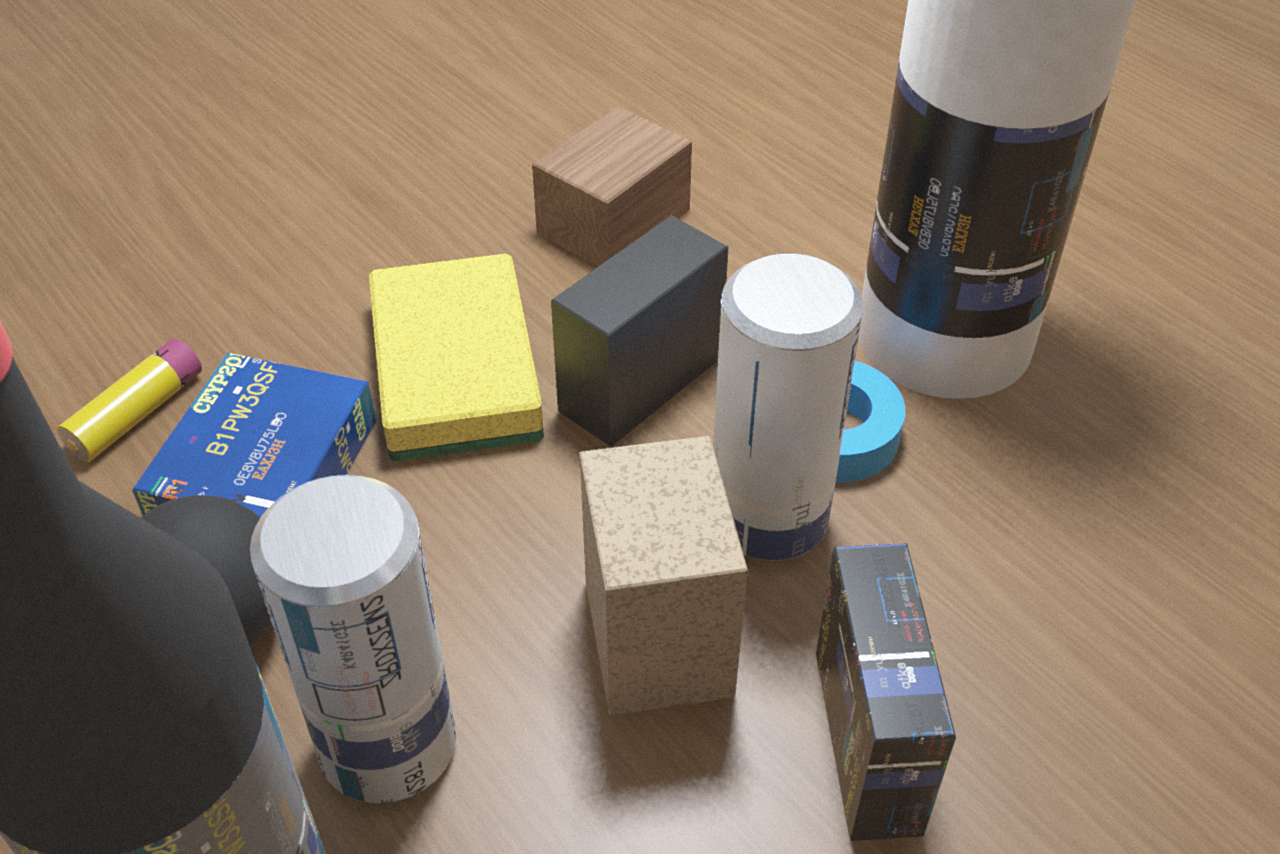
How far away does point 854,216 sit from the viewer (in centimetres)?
75.8

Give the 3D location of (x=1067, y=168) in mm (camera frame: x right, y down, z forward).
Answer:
(179, -108, 572)

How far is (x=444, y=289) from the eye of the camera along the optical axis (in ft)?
2.223

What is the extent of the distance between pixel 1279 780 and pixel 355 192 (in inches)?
21.48

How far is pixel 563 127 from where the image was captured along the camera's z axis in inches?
32.11

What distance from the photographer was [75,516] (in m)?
0.300

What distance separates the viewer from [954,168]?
0.570m

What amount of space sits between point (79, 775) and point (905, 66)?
1.374ft

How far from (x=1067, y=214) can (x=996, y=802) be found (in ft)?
0.834

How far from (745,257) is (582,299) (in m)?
0.159

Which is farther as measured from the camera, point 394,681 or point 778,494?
point 778,494

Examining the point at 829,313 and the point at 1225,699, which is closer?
the point at 829,313

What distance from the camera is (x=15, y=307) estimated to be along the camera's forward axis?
0.706 metres

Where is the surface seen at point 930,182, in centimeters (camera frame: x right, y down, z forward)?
(12.4, -10.4, 58.3)

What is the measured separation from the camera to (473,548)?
59.9cm

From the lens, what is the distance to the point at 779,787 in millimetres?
520

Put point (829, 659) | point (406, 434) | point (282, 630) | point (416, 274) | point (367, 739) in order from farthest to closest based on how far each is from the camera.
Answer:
point (416, 274) → point (406, 434) → point (829, 659) → point (367, 739) → point (282, 630)

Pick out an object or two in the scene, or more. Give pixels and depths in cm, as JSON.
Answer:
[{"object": "box", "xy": [260, 435], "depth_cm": 60.5}]
